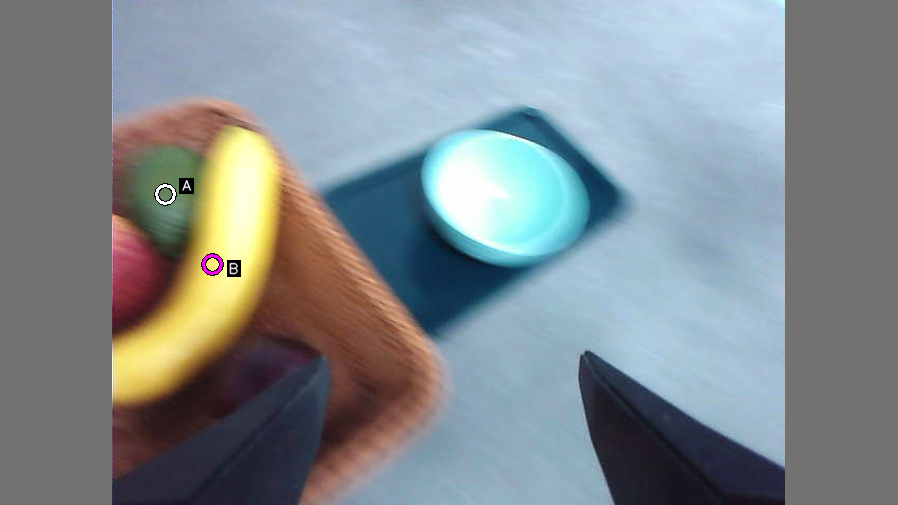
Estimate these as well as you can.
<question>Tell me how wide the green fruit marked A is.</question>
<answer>4.4 cm</answer>
